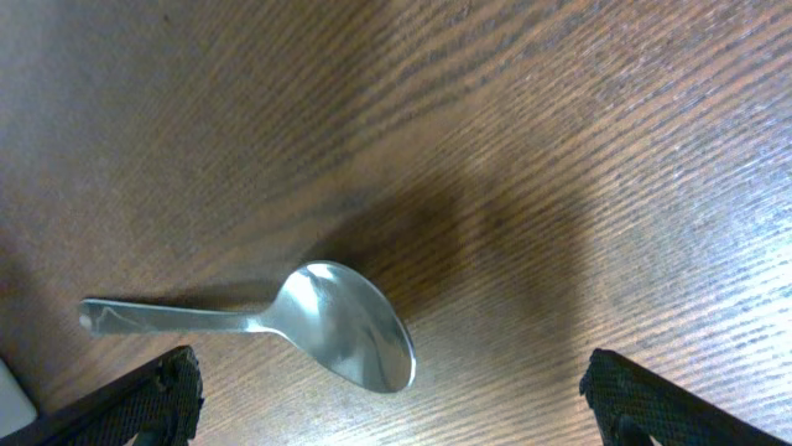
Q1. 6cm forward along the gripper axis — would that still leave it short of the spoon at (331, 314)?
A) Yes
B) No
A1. B) No

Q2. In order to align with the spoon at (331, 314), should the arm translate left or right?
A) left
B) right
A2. A) left

